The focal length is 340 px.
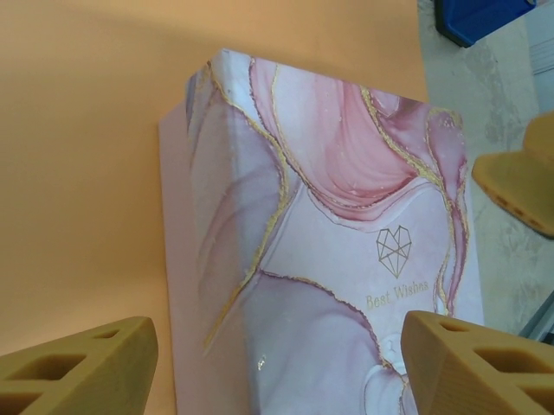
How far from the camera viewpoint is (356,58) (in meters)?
0.248

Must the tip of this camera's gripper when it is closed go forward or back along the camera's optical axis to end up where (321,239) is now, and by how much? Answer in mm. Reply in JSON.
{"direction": "forward", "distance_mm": 19}

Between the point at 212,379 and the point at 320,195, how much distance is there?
0.071m

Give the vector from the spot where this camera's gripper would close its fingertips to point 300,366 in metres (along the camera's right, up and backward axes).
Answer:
(0.008, -0.015, -0.009)

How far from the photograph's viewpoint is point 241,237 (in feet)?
0.312

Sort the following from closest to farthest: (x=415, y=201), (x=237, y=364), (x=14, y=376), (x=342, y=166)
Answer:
(x=14, y=376) < (x=237, y=364) < (x=342, y=166) < (x=415, y=201)

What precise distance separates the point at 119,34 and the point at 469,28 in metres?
0.331

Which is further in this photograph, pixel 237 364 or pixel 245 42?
pixel 245 42

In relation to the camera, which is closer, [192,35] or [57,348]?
[57,348]

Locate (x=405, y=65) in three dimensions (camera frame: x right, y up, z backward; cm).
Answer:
(11.4, 12.1, -28.9)

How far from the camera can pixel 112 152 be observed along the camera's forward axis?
0.466 ft

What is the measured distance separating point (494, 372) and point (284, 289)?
55 millimetres

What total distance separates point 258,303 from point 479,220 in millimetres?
340

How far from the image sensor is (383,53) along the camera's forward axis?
10.64 inches

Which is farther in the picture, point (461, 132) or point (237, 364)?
point (461, 132)

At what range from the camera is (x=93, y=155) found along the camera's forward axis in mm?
138

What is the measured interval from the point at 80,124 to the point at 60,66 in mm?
24

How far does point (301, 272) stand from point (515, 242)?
420 millimetres

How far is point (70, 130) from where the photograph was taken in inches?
5.24

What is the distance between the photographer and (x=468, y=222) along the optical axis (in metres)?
0.181

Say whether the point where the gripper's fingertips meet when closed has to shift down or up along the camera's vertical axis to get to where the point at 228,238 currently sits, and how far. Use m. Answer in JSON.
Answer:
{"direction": "up", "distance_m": 0.025}

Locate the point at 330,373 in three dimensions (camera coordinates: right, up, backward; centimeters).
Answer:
(1.9, -5.5, -11.0)

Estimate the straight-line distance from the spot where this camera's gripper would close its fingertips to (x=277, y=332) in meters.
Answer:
0.006

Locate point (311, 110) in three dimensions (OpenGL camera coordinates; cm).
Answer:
(1.3, 3.2, -11.5)

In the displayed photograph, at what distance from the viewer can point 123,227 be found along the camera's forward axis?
0.142 meters

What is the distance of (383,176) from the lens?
0.137 m

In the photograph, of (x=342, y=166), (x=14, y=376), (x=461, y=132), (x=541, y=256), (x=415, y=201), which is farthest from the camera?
(x=541, y=256)
